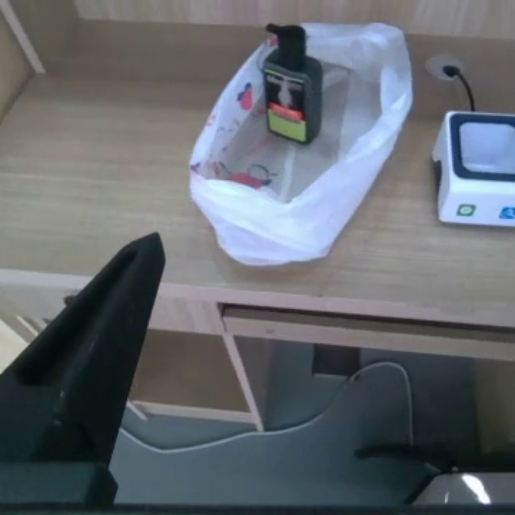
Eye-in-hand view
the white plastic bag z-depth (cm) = 42.7
